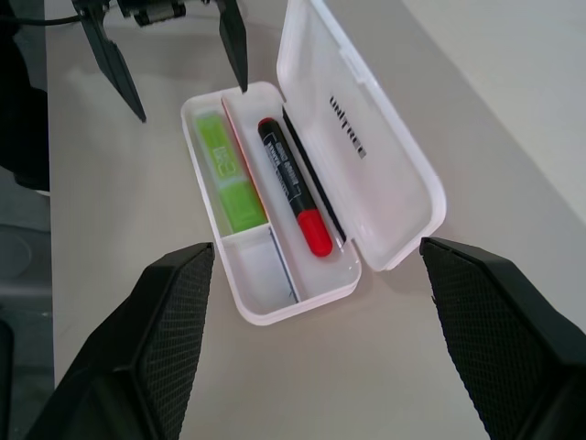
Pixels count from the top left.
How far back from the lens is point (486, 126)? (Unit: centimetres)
33.8 cm.

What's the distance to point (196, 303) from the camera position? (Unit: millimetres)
86 mm.

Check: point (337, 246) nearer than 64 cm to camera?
Yes.

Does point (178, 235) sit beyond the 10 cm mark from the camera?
Yes.

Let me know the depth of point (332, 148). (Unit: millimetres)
263 mm.

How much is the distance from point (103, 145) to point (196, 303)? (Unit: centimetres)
27.0 cm.

